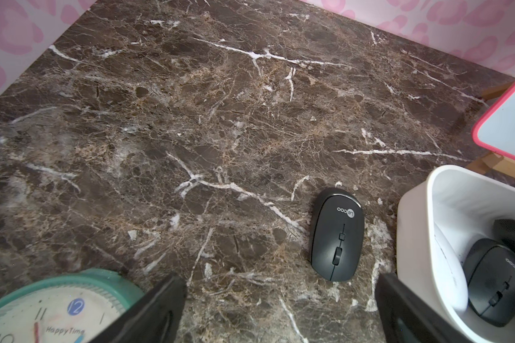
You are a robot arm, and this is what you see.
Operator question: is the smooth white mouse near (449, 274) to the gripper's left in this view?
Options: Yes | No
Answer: No
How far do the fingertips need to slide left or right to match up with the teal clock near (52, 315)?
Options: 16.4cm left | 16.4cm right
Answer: 16.4cm left
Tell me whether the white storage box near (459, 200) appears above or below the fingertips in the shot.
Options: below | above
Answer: above
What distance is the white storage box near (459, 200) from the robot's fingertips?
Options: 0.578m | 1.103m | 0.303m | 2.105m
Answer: 0.303m
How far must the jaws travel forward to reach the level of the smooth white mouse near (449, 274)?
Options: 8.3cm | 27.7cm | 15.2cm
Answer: 8.3cm
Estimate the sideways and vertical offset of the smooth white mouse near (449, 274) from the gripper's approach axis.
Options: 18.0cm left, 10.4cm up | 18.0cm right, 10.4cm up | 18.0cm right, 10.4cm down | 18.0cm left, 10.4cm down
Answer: 18.0cm right, 10.4cm down
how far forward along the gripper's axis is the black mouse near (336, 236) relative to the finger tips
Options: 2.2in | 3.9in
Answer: 3.9in
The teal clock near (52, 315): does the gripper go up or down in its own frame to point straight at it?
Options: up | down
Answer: down
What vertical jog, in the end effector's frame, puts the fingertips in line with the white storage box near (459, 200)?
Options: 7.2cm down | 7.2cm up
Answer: 7.2cm down
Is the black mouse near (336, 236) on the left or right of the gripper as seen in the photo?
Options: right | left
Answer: right
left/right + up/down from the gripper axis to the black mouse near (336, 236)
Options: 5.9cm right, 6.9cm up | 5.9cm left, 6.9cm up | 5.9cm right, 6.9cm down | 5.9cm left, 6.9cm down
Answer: 5.9cm right, 6.9cm down
